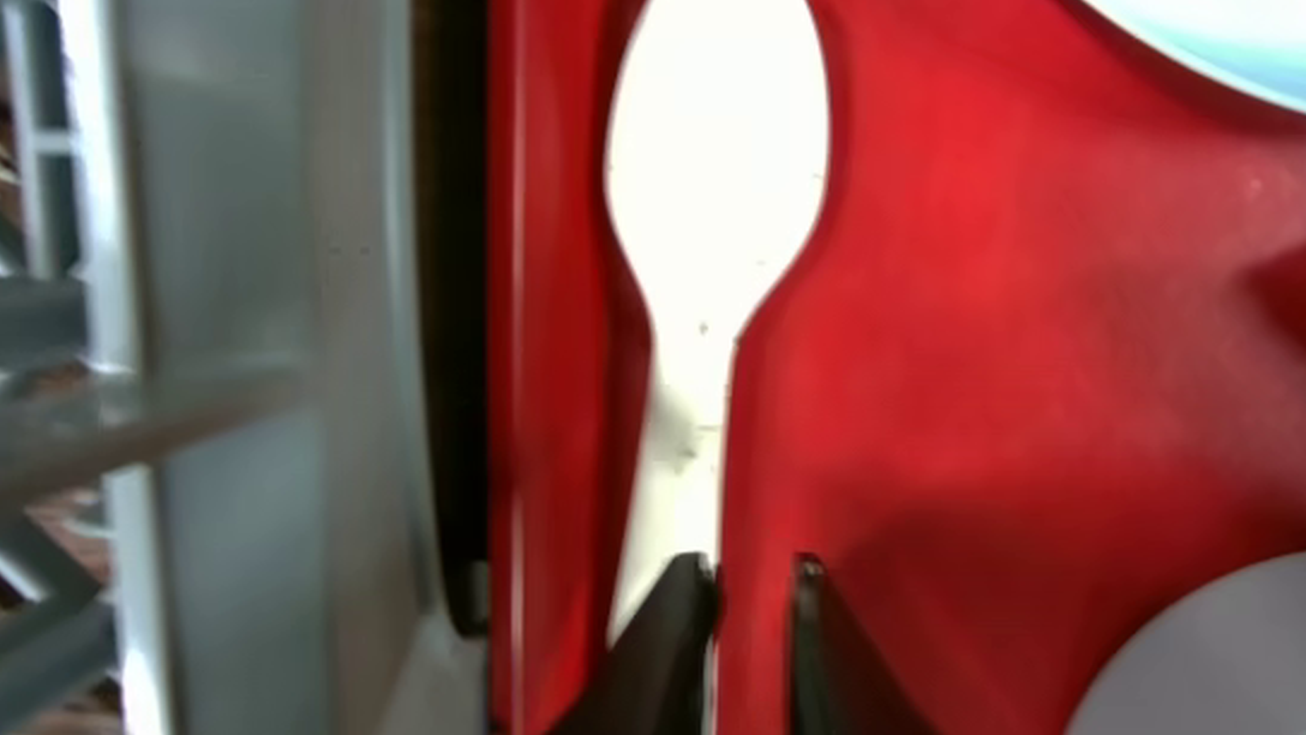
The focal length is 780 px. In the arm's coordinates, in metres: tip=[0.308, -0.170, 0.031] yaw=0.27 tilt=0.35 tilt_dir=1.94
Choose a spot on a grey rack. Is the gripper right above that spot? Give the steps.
Grey rack: pixel (246, 318)
Where the gripper would land: (756, 491)
Gap right in the image ≈ -0.047 m
Gap up in the image ≈ 0.035 m
Image right, in the arm's axes = (cos(yaw), sin(yaw)) = (cos(0.27), sin(0.27)) = (0.964, 0.267)
Image up, in the arm's axes = (-sin(yaw), cos(yaw)) = (-0.267, 0.964)
Move = gap right × image right + gap up × image up = -0.047 × (0.964, 0.267) + 0.035 × (-0.267, 0.964) = (-0.055, 0.021) m
Target = tip + move = (0.308, -0.170) + (-0.055, 0.021) = (0.253, -0.149) m
Length of the move = √((-0.055)² + 0.021²) = 0.059 m
Lined up (within 0.02 m)? 0.059 ≥ 0.02, so no
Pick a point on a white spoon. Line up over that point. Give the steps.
White spoon: pixel (719, 150)
Where the gripper would land: (756, 491)
Gap right in the image ≈ -0.005 m
Gap up in the image ≈ 0.055 m
Image right, in the arm's axes = (cos(yaw), sin(yaw)) = (cos(0.27), sin(0.27)) = (0.964, 0.267)
Image up, in the arm's axes = (-sin(yaw), cos(yaw)) = (-0.267, 0.964)
Move = gap right × image right + gap up × image up = -0.005 × (0.964, 0.267) + 0.055 × (-0.267, 0.964) = (-0.020, 0.052) m
Target = tip + move = (0.308, -0.170) + (-0.020, 0.052) = (0.288, -0.118) m
Length of the move = √((-0.020)² + 0.052²) = 0.056 m
Lined up before the move (within 0.02 m)? 0.056 ≥ 0.02, so no
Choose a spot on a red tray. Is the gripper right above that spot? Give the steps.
Red tray: pixel (992, 318)
Where the gripper would land: (756, 491)
Gap right in the image ≈ 0.039 m
Gap up in the image ≈ 0.031 m
Image right, in the arm's axes = (cos(yaw), sin(yaw)) = (cos(0.27), sin(0.27)) = (0.964, 0.267)
Image up, in the arm's axes = (-sin(yaw), cos(yaw)) = (-0.267, 0.964)
Move = gap right × image right + gap up × image up = 0.039 × (0.964, 0.267) + 0.031 × (-0.267, 0.964) = (0.029, 0.040) m
Target = tip + move = (0.308, -0.170) + (0.029, 0.040) = (0.337, -0.130) m
Length of the move = √(0.029² + 0.040²) = 0.049 m
Lined up (within 0.02 m)? 0.049 ≥ 0.02, so no
